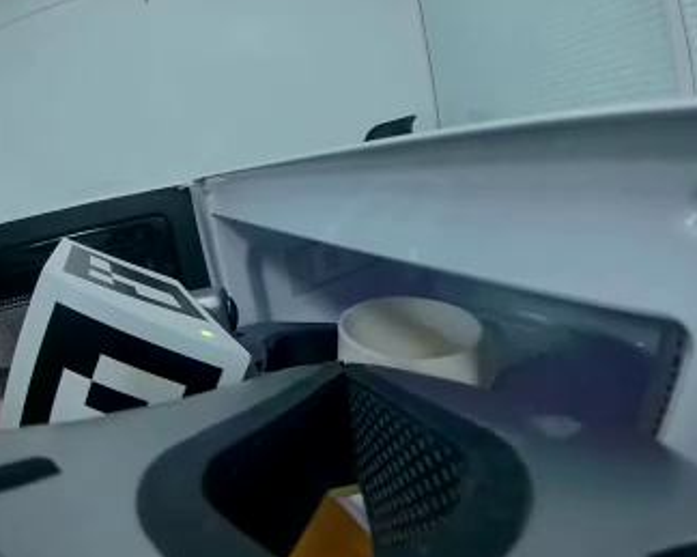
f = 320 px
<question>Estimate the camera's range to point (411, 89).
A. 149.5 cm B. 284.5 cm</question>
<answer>A</answer>
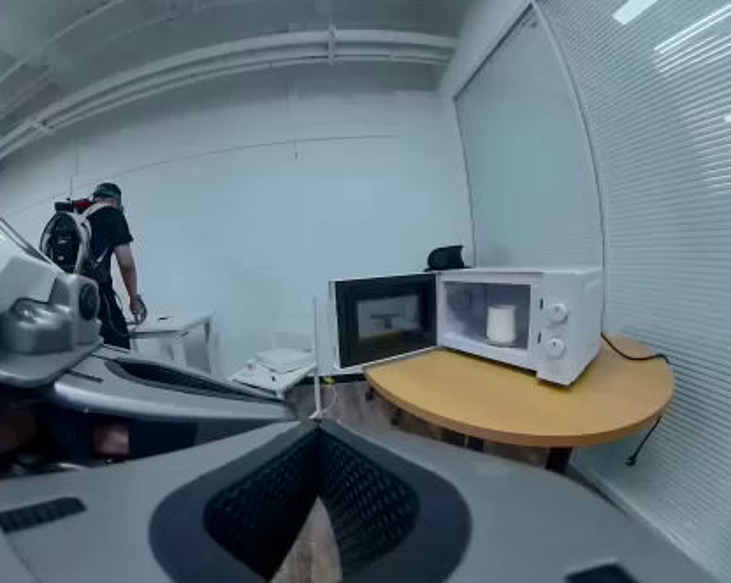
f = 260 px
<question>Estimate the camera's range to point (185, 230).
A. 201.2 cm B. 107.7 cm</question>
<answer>A</answer>
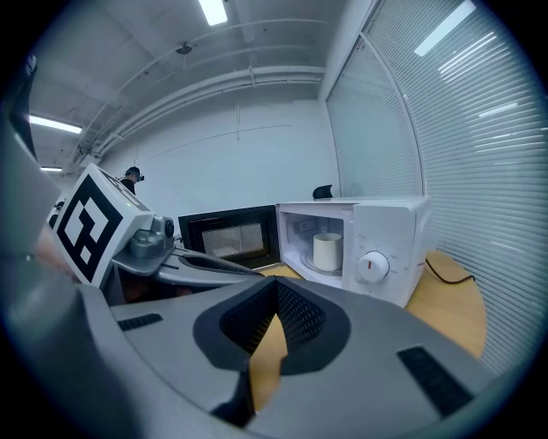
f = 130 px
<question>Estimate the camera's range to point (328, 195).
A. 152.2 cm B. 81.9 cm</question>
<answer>A</answer>
